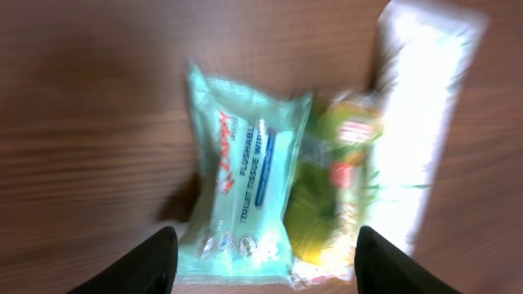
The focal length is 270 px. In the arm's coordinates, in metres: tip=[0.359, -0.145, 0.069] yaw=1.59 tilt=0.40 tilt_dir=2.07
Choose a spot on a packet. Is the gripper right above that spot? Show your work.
Packet: at (249, 126)
Spot straight below the gripper: (228, 188)
Gap right in the image ≈ 0.014 m
Gap up in the image ≈ 0.032 m
Image right, in the arm's axes = (cos(yaw), sin(yaw)) = (cos(1.59), sin(1.59)) = (-0.019, 1.000)
Image up, in the arm's axes = (-sin(yaw), cos(yaw)) = (-1.000, -0.019)
Move = gap right * image right + gap up * image up = 0.014 * (-0.019, 1.000) + 0.032 * (-1.000, -0.019) = (-0.032, 0.013) m
Target = tip + move = (0.359, -0.145) + (-0.032, 0.013) = (0.327, -0.132) m
Distance to move = sqrt((-0.032)^2 + 0.013^2) = 0.035 m
Lined up (within 0.02 m)? 0.035 >= 0.02, so no
